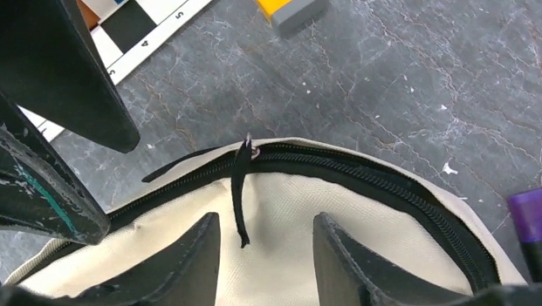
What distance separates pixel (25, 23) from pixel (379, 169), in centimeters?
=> Roughly 15.3cm.
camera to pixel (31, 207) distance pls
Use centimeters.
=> Roughly 12.5cm.
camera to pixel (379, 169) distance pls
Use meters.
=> Roughly 0.162m.
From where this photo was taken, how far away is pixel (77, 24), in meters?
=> Roughly 0.154m.
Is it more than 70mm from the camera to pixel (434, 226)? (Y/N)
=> Y.
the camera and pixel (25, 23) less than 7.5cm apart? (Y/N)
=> N.
